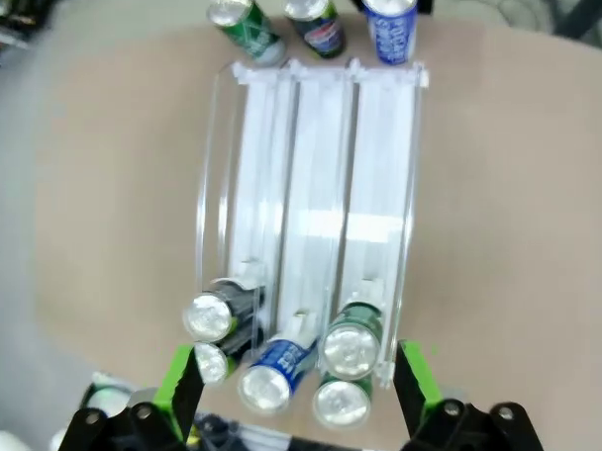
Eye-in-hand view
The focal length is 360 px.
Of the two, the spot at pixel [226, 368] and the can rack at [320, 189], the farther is the can rack at [320, 189].
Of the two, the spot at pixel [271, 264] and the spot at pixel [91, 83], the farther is the spot at pixel [91, 83].
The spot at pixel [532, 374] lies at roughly 368 millimeters from the camera.
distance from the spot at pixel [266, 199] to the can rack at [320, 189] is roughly 69 millimeters
